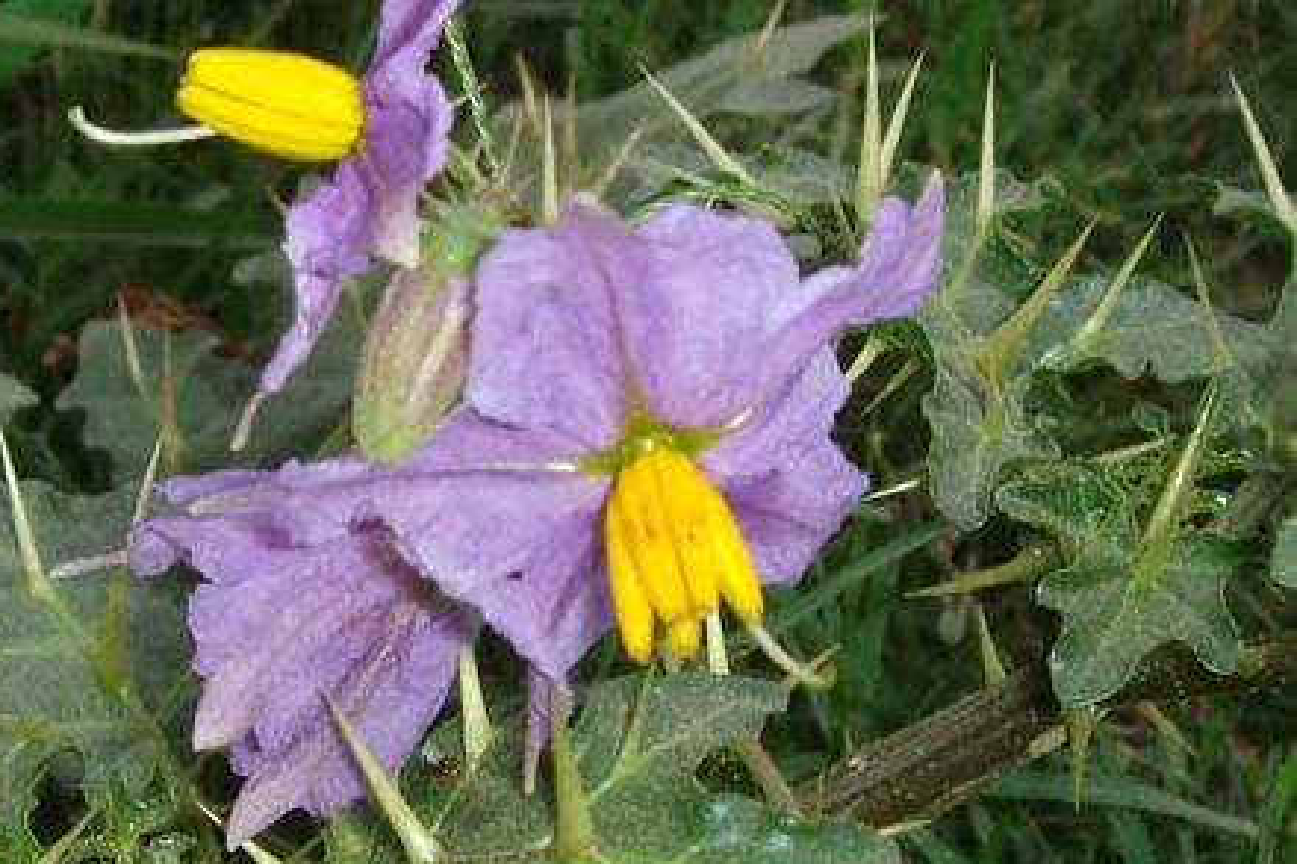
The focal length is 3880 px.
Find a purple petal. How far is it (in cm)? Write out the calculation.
Location: (508, 535)
Opposite edges: (431, 437), (591, 641)
Span in pixels = √((591 - 431)² + (641 - 437)²) = 259 px
Actual span ≈ 1.1 cm
Distance = focal length · actual span / span in pixels = 3880 · 1.1 / 259 = 16.5 cm
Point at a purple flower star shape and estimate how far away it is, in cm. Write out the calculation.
Location: (649, 426)
Opposite edges: (455, 597), (932, 178)
Span in pixels = √((932 - 455)² + (597 - 178)²) = 635 px
Actual span ≈ 2.7 cm
Distance = focal length · actual span / span in pixels = 3880 · 2.7 / 635 = 16.5 cm
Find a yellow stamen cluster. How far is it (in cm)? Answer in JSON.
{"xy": [673, 555], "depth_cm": 16.1}
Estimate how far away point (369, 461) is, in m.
0.162
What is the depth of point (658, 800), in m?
0.178
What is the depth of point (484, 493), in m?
0.165
